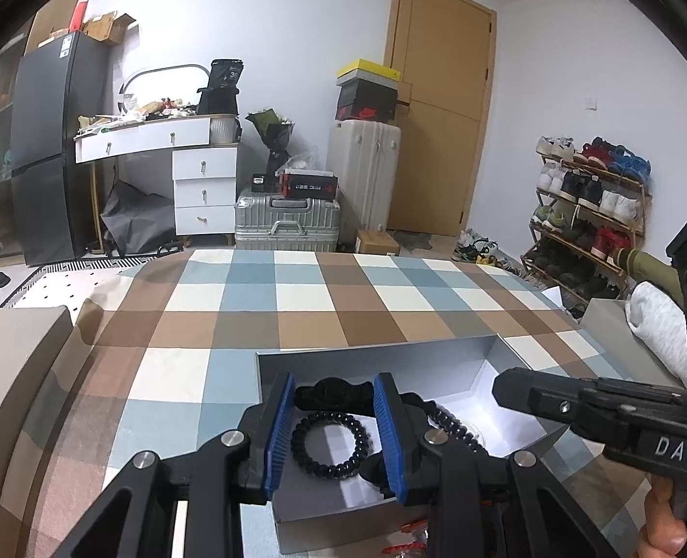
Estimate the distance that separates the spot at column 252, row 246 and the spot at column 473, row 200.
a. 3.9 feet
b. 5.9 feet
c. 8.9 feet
b.
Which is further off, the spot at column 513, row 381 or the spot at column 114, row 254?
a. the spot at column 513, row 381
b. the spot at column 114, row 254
b.
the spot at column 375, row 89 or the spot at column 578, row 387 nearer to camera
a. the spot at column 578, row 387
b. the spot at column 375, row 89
a.
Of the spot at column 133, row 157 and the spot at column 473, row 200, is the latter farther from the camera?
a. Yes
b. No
a.
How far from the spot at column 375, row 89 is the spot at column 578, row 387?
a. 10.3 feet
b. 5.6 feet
b.
